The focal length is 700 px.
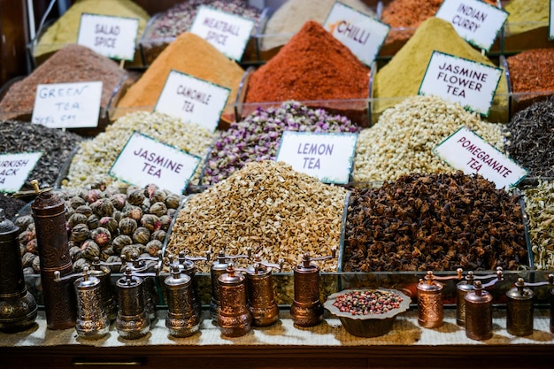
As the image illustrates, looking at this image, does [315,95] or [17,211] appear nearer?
[17,211]

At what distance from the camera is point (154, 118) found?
318 cm

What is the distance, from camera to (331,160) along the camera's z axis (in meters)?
2.67

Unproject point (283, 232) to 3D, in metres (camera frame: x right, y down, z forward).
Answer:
(0.02, 0.15, 2.21)

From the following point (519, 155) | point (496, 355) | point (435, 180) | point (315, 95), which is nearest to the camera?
point (496, 355)

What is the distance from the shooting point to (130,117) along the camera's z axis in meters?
3.23

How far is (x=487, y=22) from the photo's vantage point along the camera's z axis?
3.42 meters

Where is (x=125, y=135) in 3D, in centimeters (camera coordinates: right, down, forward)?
(-66, -21, 306)

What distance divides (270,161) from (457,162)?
0.68 metres

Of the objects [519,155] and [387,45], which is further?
[387,45]

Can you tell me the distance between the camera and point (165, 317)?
2.09 meters

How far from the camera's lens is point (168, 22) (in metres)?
4.03

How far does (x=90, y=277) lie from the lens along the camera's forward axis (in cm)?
202

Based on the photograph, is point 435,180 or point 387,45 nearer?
point 435,180

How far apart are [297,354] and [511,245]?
0.71 meters

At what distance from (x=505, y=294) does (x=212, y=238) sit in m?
0.89

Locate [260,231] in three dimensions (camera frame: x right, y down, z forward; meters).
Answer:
(-0.05, 0.15, 2.21)

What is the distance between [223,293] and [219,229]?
0.33 metres

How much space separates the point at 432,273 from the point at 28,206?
1516mm

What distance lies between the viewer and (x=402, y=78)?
3201 mm

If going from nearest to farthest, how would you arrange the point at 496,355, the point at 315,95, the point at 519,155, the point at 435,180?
the point at 496,355 → the point at 435,180 → the point at 519,155 → the point at 315,95

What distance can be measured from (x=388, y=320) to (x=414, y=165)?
2.88 feet

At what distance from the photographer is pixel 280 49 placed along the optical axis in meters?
3.61
